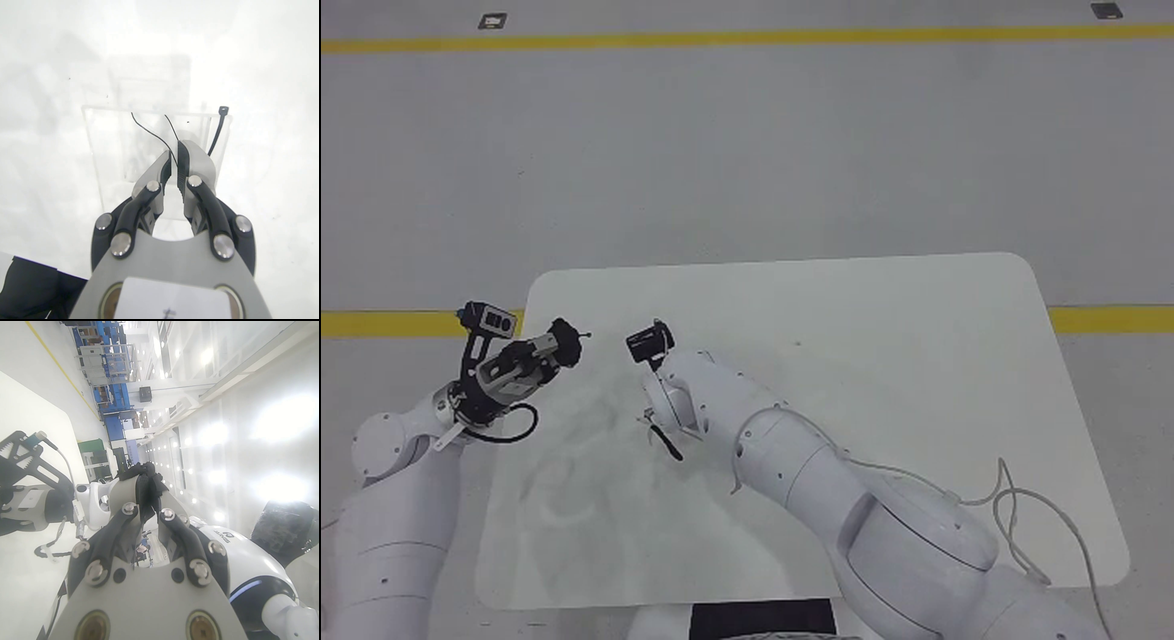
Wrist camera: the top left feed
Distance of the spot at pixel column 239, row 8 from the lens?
8.0cm
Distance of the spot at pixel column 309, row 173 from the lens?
12.5cm
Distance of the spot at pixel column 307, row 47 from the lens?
8.2cm
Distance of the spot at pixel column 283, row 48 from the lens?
8.5cm
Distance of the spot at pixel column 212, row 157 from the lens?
13.3cm
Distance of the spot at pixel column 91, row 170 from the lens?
16.3cm
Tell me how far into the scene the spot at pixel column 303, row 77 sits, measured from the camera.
9.0cm
